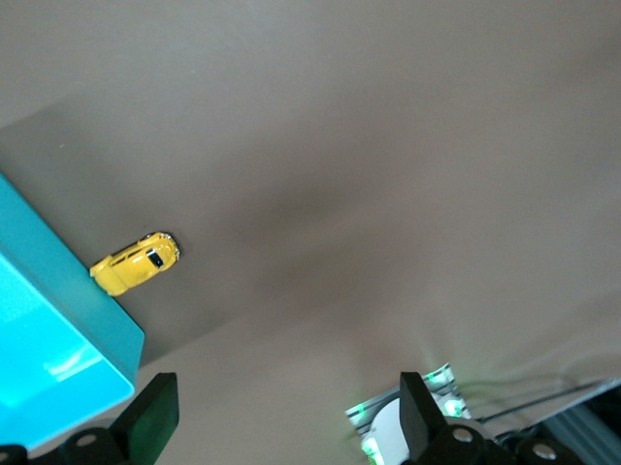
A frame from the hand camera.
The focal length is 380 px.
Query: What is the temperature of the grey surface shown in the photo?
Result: The photo cannot show that.
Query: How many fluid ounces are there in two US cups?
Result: 16 US fluid ounces
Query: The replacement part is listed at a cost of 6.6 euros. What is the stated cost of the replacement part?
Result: 6.6 euros
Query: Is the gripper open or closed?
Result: The gripper is open, with its two dark fingers set well apart.
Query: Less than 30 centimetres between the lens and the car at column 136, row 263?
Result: no
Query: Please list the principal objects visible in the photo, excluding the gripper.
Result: A yellow toy car, a bright blue box-like container, and a rounded white object beside some greenish-lit parts are visible.
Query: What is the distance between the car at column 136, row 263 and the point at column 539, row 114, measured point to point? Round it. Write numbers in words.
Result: fifty-five centimetres
